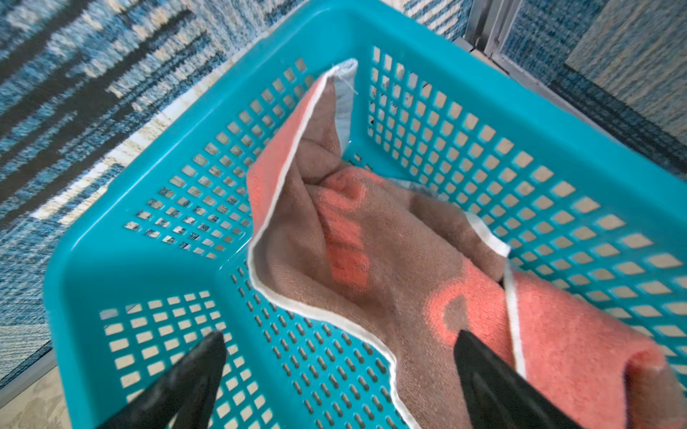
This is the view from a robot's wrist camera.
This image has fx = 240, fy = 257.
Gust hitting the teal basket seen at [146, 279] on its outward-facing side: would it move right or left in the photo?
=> Right
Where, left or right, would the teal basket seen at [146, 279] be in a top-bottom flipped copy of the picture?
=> Left
